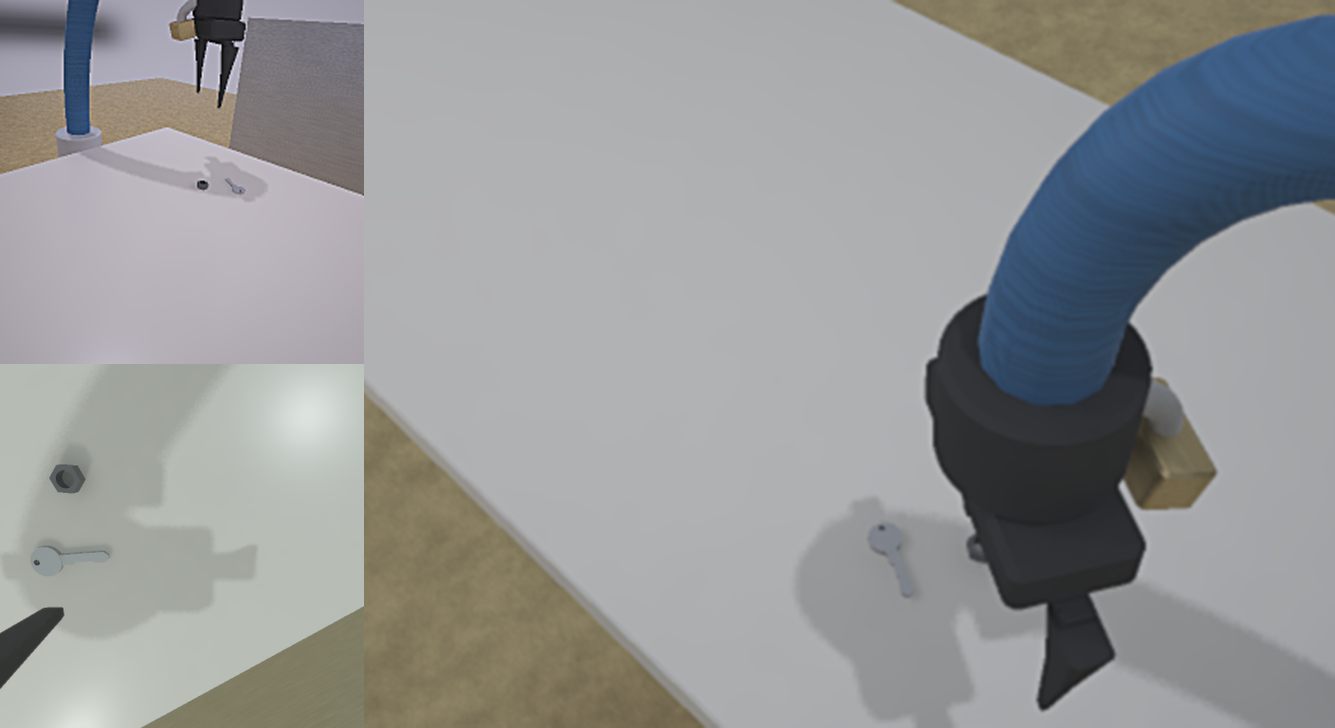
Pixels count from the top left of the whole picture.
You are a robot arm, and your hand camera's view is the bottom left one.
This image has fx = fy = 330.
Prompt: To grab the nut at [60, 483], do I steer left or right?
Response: left

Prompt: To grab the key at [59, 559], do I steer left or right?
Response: left

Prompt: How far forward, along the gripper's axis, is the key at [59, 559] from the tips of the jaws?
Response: 0.113 metres

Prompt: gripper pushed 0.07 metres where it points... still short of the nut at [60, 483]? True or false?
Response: true

